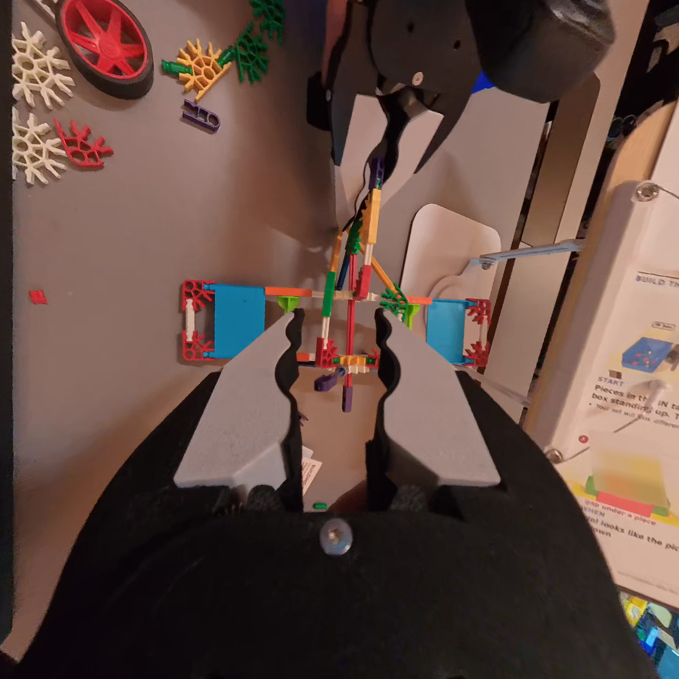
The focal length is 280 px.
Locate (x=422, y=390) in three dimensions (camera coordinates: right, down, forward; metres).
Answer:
(0.025, 0.015, 0.085)

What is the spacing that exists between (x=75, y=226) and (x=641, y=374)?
0.409 meters

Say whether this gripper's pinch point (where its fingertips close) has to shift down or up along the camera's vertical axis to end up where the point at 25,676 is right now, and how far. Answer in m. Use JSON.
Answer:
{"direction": "down", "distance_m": 0.060}

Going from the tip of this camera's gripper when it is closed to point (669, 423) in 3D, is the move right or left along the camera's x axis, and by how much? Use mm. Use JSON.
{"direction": "right", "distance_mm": 242}

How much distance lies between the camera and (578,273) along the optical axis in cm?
22.0

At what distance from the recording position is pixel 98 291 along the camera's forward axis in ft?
0.655

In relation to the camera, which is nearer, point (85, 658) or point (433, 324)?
point (85, 658)

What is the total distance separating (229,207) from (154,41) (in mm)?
103

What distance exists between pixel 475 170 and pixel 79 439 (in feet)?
1.556

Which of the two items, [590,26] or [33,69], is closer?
[590,26]

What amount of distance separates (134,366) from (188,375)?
38 millimetres

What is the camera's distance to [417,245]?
32.6 cm

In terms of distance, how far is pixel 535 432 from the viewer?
22.8 centimetres

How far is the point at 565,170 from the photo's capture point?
17.19 inches

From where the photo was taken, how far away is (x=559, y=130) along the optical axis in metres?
0.407

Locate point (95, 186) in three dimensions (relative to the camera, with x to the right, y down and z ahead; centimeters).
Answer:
(-16.0, -10.0, 18.6)

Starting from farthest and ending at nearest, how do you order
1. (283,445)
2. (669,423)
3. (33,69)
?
(669,423) > (33,69) > (283,445)

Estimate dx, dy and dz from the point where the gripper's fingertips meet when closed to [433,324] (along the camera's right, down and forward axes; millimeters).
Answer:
(86, 1, 110)

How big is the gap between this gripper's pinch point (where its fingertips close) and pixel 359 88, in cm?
12.6

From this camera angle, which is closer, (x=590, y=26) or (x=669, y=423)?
(x=590, y=26)

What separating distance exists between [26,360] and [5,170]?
0.115 m

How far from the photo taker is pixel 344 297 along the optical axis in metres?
0.233

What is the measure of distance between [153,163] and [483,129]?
0.354 metres

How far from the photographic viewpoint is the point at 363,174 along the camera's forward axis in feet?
0.669

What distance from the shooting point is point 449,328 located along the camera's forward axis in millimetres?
265

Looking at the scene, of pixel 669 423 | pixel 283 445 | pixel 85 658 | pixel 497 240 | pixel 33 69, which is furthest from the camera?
pixel 497 240

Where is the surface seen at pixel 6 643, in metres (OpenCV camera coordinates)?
(-0.256, 0.233, 0.219)
